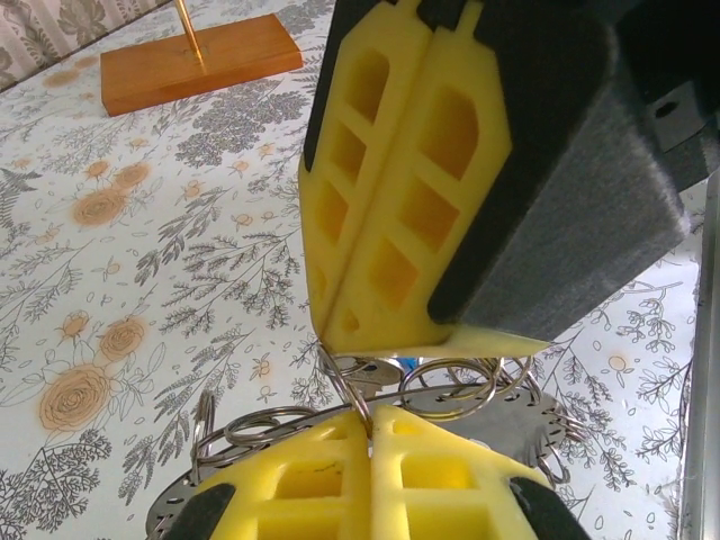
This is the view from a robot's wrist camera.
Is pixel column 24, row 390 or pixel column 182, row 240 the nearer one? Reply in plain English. Pixel column 24, row 390, I think.
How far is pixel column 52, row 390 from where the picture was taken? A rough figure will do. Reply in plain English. Around 258 mm.
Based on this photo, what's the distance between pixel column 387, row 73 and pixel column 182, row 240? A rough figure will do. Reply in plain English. I'd say 296 mm.
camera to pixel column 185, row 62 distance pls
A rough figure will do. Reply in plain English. Depth: 481 mm.
